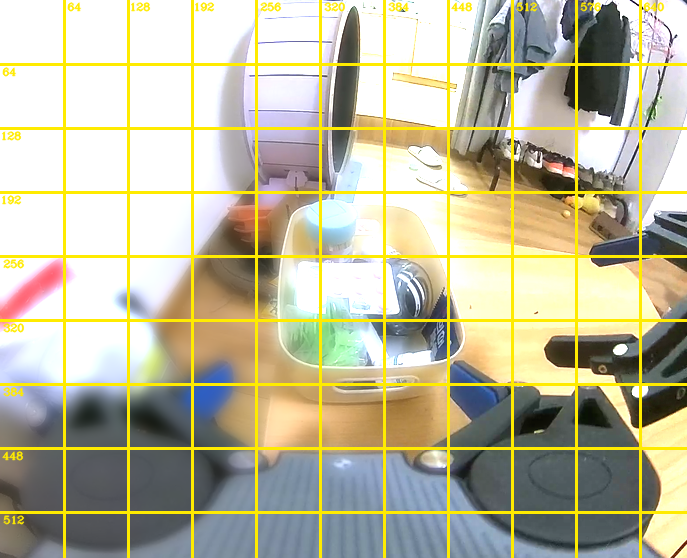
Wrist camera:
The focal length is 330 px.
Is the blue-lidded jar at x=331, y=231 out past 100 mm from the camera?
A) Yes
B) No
A)
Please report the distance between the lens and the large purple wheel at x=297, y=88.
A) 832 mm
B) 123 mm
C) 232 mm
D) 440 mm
A)
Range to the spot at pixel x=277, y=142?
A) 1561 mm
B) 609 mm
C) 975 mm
C)
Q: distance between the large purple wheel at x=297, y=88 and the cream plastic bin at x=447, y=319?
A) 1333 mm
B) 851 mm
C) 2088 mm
B)
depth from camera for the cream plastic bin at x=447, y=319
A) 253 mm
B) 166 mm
A)
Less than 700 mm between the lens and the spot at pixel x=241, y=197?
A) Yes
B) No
B)
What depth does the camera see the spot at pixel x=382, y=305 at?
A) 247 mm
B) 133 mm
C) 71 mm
A)
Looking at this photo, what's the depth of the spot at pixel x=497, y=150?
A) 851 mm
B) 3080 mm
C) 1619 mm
C)
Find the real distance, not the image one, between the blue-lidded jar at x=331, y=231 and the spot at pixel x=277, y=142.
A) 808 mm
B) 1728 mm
A)
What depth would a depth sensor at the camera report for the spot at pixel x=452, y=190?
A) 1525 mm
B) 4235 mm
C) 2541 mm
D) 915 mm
A)
